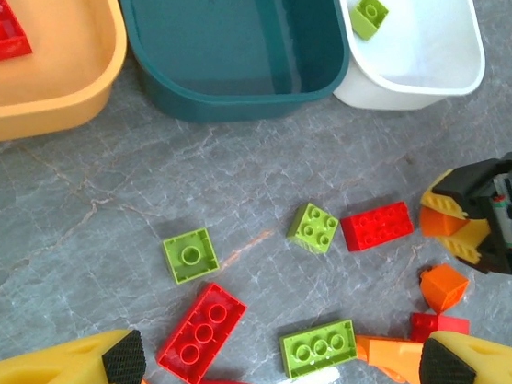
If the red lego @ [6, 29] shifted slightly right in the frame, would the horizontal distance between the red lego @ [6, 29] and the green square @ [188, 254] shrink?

Yes

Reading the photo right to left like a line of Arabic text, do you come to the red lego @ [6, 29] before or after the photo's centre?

After

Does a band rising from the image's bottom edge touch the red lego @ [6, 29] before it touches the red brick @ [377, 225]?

No

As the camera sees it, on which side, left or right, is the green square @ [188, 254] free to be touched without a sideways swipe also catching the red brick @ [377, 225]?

Left

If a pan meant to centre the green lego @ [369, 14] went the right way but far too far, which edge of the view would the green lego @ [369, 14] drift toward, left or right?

Left

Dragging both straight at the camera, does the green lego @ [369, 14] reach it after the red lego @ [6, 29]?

Yes

